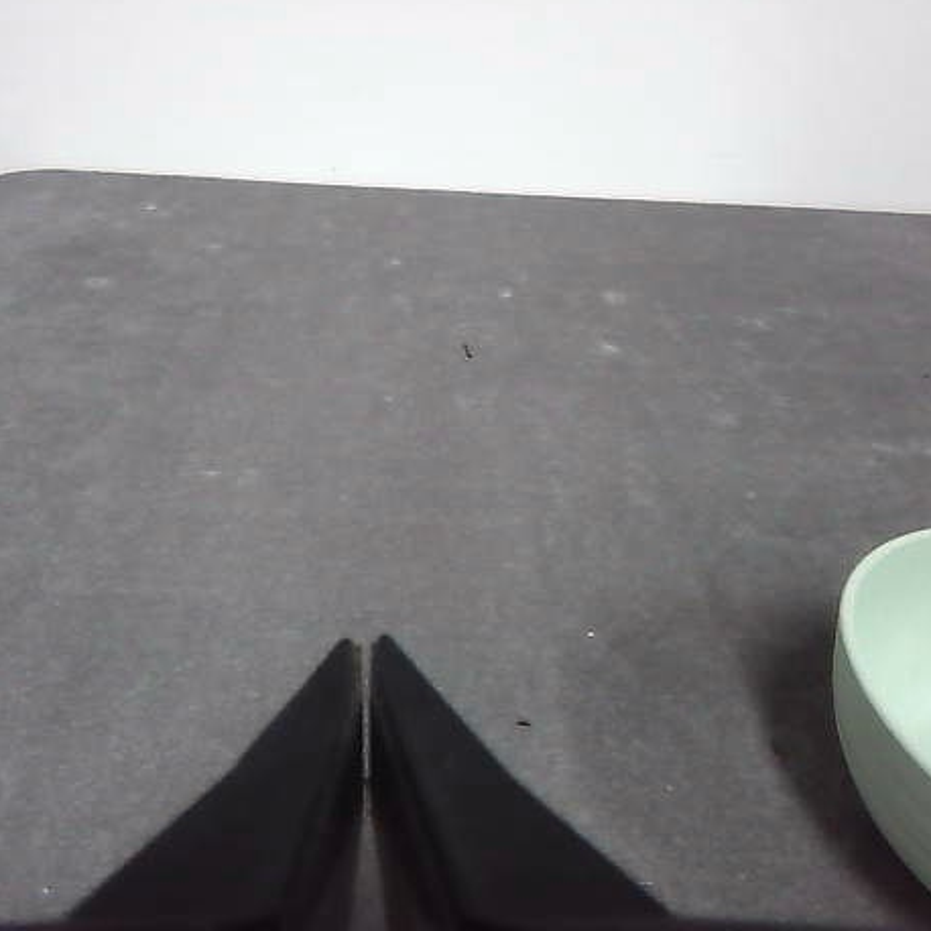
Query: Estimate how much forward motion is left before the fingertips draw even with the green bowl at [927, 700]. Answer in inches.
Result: 5.0in in the pointing direction.
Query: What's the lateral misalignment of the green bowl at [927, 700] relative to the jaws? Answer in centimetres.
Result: Around 16.6cm to the right.
